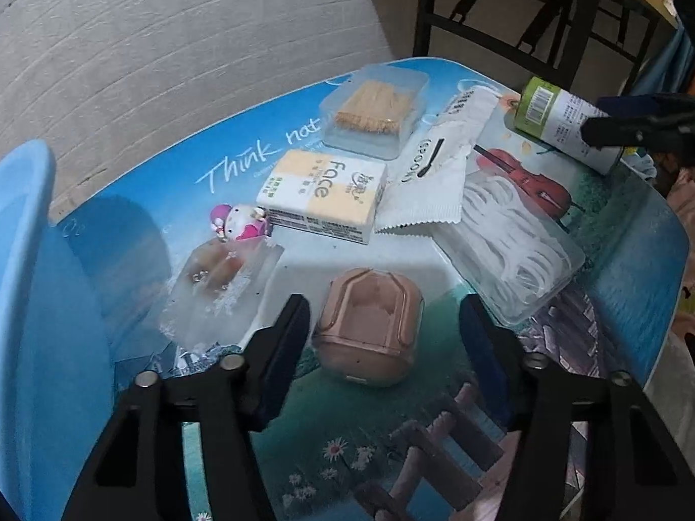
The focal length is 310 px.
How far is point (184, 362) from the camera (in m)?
0.116
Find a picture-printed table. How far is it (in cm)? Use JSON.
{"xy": [633, 242], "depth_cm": 17.0}
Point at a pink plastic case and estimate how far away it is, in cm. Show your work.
Position in the image: (368, 325)
Opposite edges: (319, 319), (417, 334)
Size in the image = √((417 - 319)² + (334 - 319)²) = 99 px
True size ≈ 3.6 cm
Depth = focal length · true size / size in the image = 310 · 3.6 / 99 = 11.3 cm
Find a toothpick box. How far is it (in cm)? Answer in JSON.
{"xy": [376, 110], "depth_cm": 22.5}
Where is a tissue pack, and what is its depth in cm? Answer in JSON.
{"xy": [323, 194], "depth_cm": 15.9}
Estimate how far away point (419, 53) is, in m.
0.719
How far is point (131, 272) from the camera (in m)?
0.144
